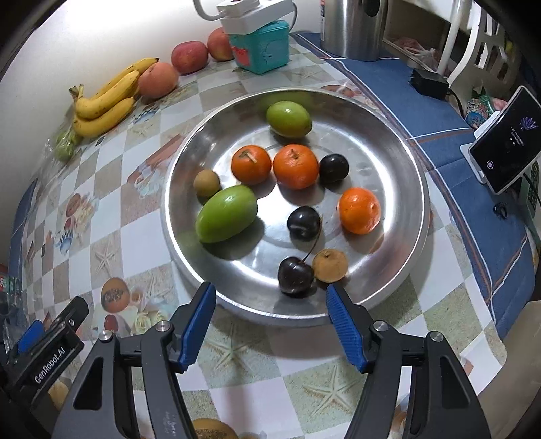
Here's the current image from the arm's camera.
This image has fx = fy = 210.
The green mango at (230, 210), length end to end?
0.054 m
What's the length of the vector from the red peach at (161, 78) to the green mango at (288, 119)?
0.250 m
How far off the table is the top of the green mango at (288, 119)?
0.034 m
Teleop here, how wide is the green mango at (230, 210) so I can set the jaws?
0.035 m
